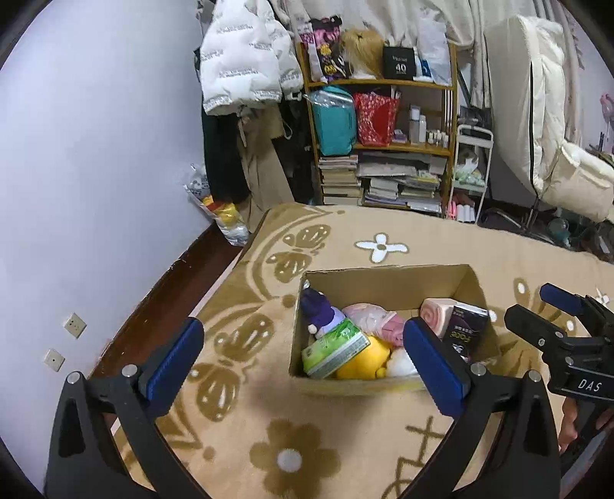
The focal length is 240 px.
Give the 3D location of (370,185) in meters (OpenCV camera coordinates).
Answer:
(0.349, -0.339, 1.181)

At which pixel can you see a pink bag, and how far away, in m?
(368, 315), 0.263 m

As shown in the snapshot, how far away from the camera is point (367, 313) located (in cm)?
26.9

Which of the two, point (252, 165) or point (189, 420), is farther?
point (252, 165)

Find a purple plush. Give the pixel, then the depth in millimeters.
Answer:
[321, 307], 280 millimeters

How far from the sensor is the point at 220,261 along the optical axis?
1.285 m

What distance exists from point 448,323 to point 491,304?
0.597ft

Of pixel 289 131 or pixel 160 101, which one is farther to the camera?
pixel 289 131

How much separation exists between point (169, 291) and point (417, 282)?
1163 millimetres

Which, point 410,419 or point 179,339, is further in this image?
point 410,419

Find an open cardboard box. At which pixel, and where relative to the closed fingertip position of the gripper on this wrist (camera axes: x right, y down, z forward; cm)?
(388, 282), offset (11.6, 0.9, 17.8)

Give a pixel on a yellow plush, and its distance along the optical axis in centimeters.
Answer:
[365, 359], 25.2 centimeters

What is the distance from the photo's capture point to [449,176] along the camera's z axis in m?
0.952

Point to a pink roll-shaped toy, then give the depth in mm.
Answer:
(436, 313), 278 mm

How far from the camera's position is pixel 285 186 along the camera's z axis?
116.3 cm

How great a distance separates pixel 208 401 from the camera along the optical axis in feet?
0.962

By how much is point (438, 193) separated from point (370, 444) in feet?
3.941

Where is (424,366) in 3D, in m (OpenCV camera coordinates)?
(0.049, 0.048, 0.080)

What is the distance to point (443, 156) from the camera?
951 millimetres

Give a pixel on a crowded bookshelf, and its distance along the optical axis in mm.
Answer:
[384,150], 1026 mm

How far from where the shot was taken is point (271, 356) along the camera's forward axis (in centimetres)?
33.8

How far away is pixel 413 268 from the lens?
0.287m

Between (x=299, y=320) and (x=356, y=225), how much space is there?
35.4cm
